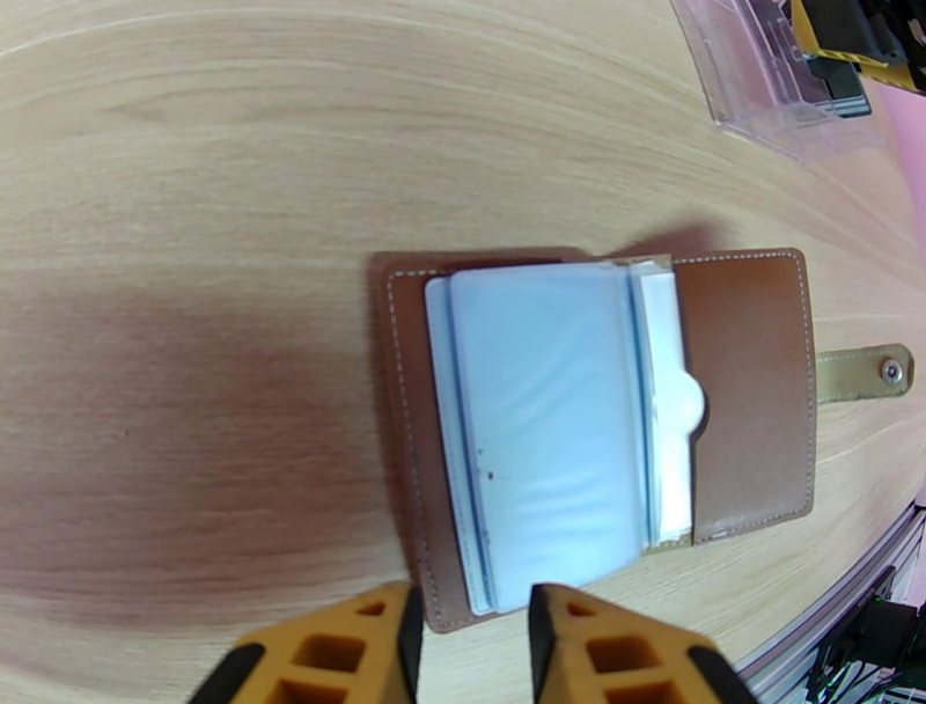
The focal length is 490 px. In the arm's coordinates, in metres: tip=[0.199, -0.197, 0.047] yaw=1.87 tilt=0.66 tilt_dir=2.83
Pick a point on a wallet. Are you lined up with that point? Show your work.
Wallet: at (602, 411)
Going straight down, the gripper lands at: (423, 551)
Gap right in the image ≈ 0.053 m
Gap up in the image ≈ 0.037 m
Image right, in the arm's axes = (cos(yaw), sin(yaw)) = (cos(1.87), sin(1.87)) = (-0.295, 0.956)
Image up, in the arm's axes = (-sin(yaw), cos(yaw)) = (-0.956, -0.295)
Move = gap right · image right + gap up · image up = 0.053 · (-0.295, 0.956) + 0.037 · (-0.956, -0.295) = (-0.051, 0.040) m
Target = tip + move = (0.199, -0.197) + (-0.051, 0.040) = (0.148, -0.157) m
Length of the move = √((-0.051)² + 0.040²) = 0.065 m
Lined up (within 0.02 m)? 0.065 ≥ 0.02, so no
